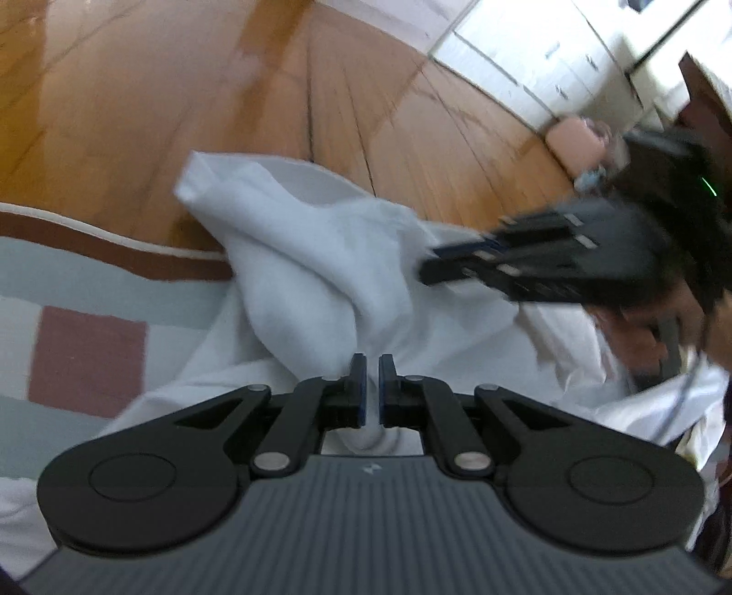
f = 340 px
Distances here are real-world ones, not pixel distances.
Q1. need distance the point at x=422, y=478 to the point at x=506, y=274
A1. About 116 mm.

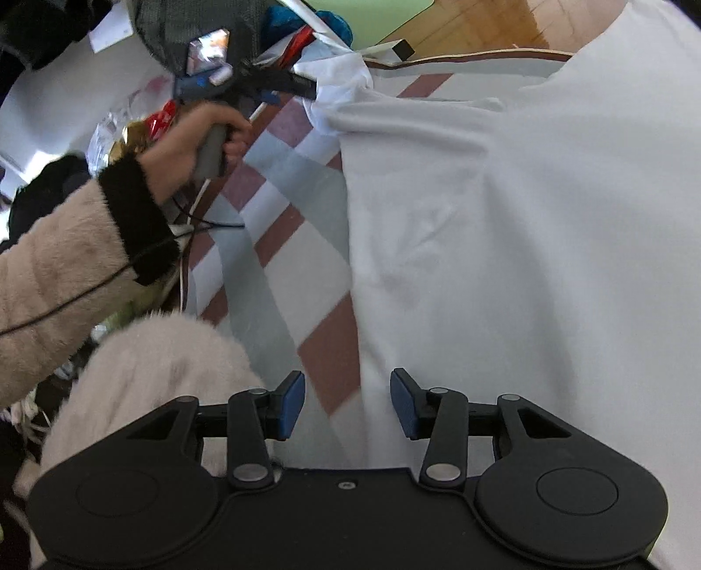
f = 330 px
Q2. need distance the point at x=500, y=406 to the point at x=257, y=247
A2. About 349 mm.

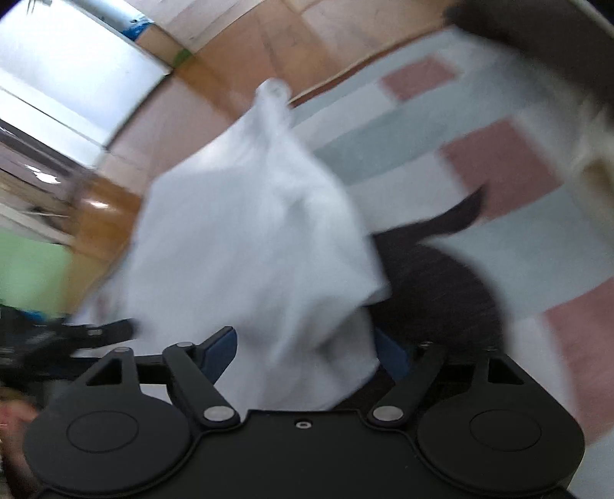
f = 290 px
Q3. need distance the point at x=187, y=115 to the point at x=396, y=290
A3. About 642 mm.

